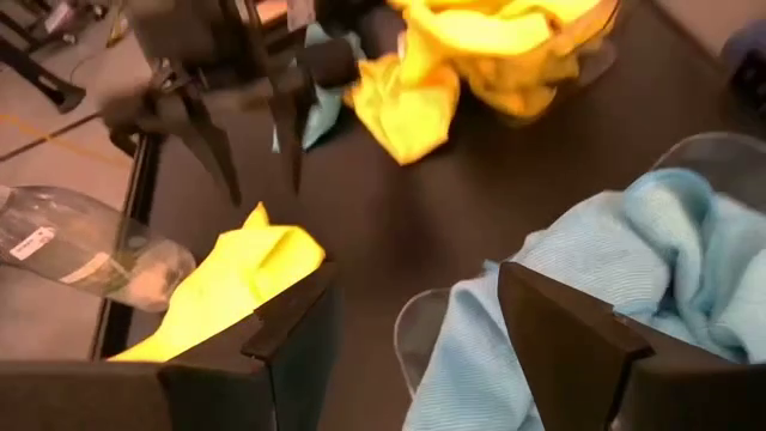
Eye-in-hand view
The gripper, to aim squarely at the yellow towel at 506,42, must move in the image up.
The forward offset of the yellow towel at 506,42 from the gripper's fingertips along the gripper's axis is 26.7 cm.
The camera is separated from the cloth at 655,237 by 19.1 cm.
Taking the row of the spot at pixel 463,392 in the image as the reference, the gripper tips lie above it.
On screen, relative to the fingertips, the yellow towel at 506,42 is higher.
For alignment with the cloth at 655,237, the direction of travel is right.
